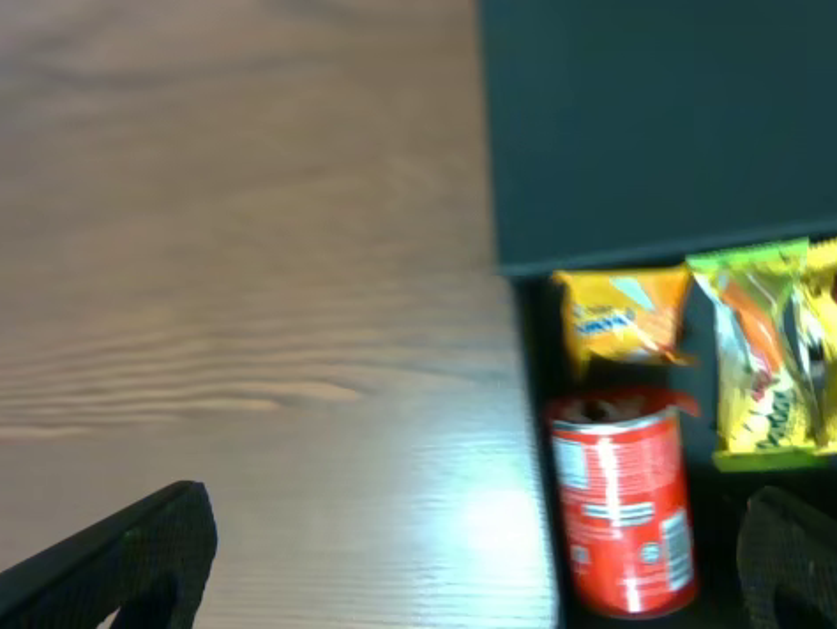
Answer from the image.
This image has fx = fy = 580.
Seen from the camera, to align the gripper with the yellow snack packet at x=622, y=304, should I move the yellow snack packet at x=622, y=304 right or left? Answer: Left
Which half of the photo, left or right, would you crop off to get rid of the yellow snack packet at x=622, y=304? Answer: Right
Is it false that the box at x=721, y=119 sits left of the photo's centre? Answer: Yes
